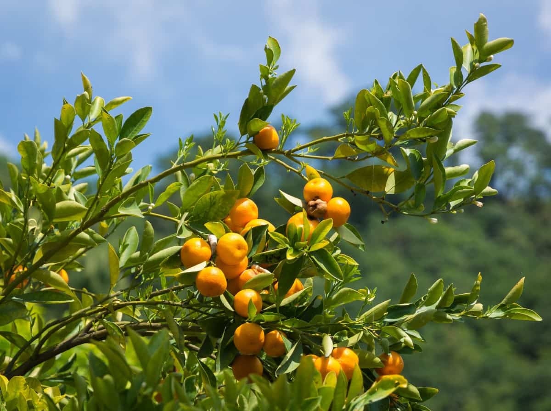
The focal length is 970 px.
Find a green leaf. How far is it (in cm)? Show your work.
Location: (44, 297)
Opposite edges: (13, 297), (74, 298)
Size in the image = √((74 − 13)² + (298 − 297)²) = 61 px
Real size ≈ 8.7 cm
Depth = focal length × real size / size in the image = 970 × 8.7 / 61 = 138.3 cm
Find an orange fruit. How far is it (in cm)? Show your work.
Location: (256, 223)
Opposite edges: (243, 228), (272, 224)
Size in the image = √((272 − 243)² + (228 − 224)²) = 29 px
Real size ≈ 4.1 cm
Depth = focal length × real size / size in the image = 970 × 4.1 / 29 = 137.1 cm
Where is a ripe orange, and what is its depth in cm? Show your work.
Location: (300, 224)
Opposite edges: (289, 220), (314, 228)
Size in the image = √((314 − 289)² + (228 − 220)²) = 26 px
Real size ≈ 3.7 cm
Depth = focal length × real size / size in the image = 970 × 3.7 / 26 = 138.0 cm
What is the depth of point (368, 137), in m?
1.322
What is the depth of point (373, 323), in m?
1.300
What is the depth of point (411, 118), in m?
1.316
